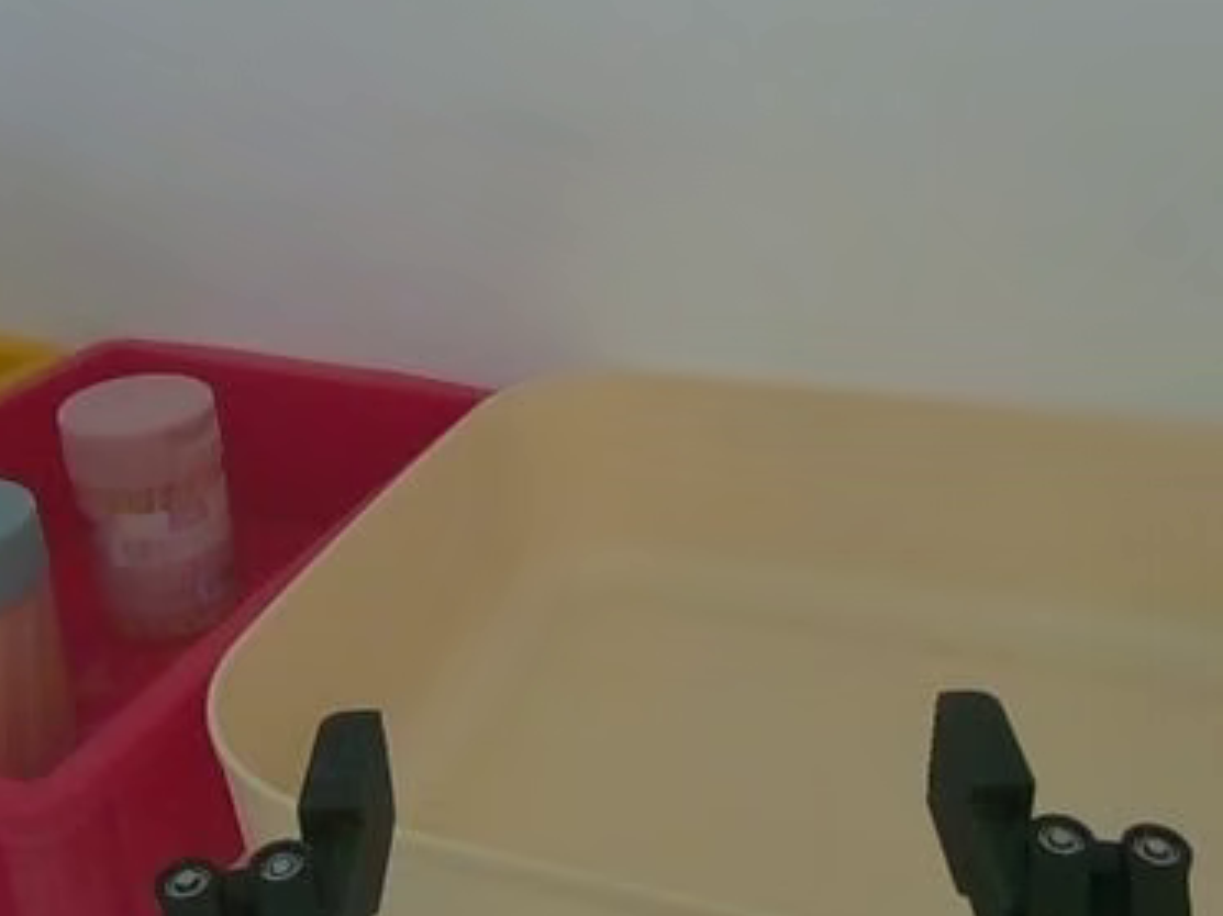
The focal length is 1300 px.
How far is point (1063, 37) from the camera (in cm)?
38.7
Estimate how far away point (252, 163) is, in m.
0.480
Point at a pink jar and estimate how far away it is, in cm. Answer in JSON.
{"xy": [136, 436], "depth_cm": 40.4}
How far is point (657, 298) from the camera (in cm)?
45.8
